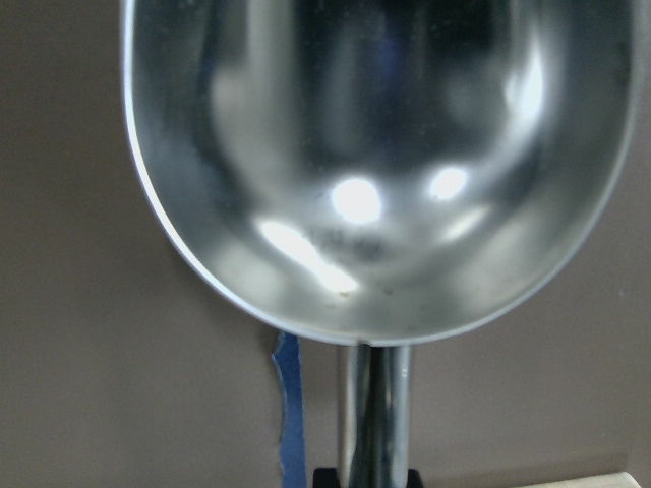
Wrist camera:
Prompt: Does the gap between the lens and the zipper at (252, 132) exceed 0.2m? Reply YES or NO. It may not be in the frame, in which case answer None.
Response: None

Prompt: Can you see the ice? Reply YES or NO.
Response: NO

